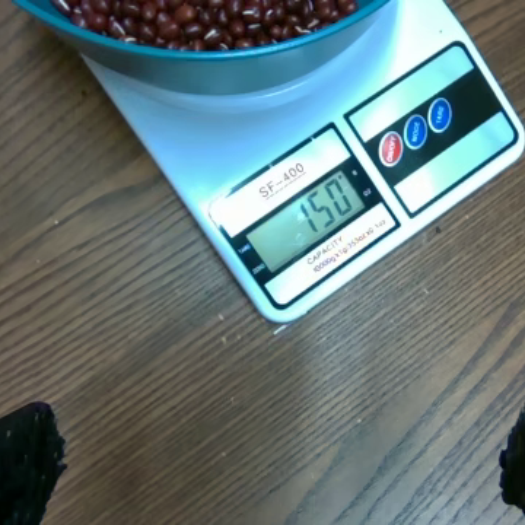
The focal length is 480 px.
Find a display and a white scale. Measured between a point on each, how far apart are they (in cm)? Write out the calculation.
Display: pixel (315, 213), depth: about 20.9 cm
White scale: pixel (315, 166), depth: about 20.9 cm
Gap in the image plane: about 2.1 cm
Depth gap = 20.9 - 20.9 = 0.0 cm
Total distance = sqrt(gap in the image plane^2 + depth gap^2) = sqrt(2.1^2 + 0.0^2) = 2.1 cm
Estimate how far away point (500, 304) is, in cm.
23.1
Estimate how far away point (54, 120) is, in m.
0.221
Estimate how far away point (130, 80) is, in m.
0.201
